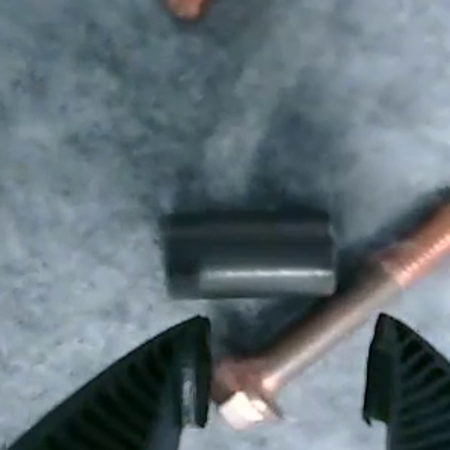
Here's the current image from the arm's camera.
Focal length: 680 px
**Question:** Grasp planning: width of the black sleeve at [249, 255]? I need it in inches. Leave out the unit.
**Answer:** 0.7

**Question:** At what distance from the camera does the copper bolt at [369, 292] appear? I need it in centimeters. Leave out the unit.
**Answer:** 13.9

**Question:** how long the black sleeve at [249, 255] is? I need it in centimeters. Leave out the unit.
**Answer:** 3.4

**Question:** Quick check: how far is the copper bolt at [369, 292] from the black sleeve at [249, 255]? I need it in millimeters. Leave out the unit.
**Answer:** 27

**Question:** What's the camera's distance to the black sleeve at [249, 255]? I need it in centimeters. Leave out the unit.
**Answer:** 13.1

